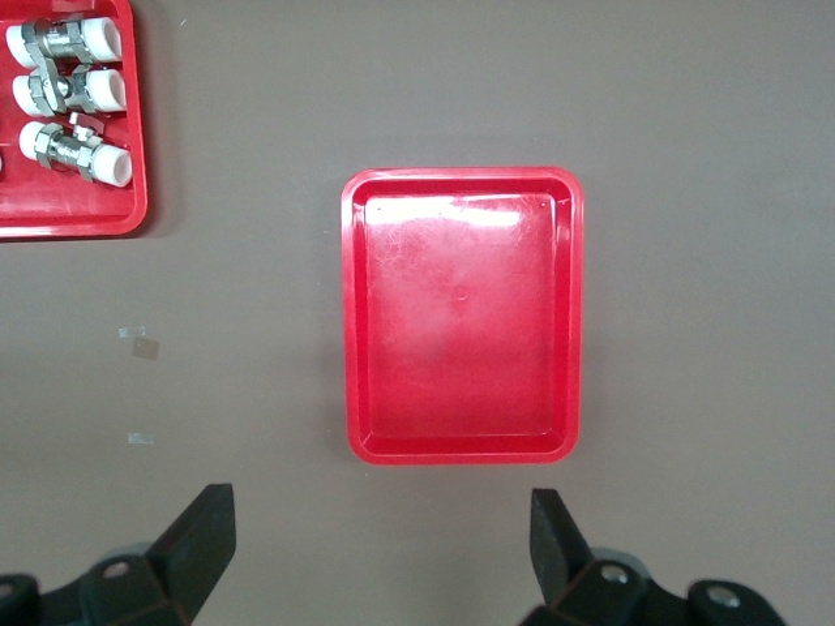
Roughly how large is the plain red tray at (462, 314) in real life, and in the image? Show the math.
Physical size ~ 32.9 cm
Edge pixels: (462, 169), (465, 464)
Size in the image = sqrt((465 - 462)**2 + (464 - 169)**2) = 295 px
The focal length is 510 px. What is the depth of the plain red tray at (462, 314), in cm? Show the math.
Depth = focal length * physical size / size in the image = 510 * 32.9 / 295 = 56.9 cm
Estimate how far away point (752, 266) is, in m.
0.579
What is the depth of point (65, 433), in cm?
60.7
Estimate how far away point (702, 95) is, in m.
0.559
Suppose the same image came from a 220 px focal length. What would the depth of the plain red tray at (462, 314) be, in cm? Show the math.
Depth = focal length * physical size / size in the image = 220 * 32.9 / 295 = 24.5 cm
